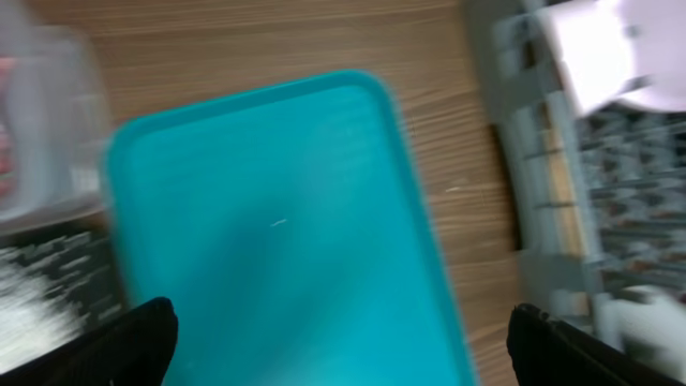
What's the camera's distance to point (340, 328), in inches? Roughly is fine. 15 in
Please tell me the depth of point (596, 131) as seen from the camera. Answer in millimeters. 407 mm
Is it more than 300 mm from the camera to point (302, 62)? yes
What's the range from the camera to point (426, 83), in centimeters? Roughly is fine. 41 cm
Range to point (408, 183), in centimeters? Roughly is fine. 39 cm
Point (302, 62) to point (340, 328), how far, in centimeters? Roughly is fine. 29 cm
